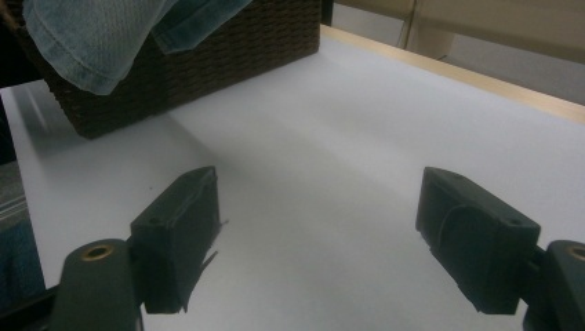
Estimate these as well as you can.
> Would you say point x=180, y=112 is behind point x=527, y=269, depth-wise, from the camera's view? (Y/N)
Y
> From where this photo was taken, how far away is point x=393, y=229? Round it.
25 centimetres
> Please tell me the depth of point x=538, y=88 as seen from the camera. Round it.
184 centimetres
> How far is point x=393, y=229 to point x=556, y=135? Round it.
25 centimetres
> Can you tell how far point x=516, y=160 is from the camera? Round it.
31 centimetres
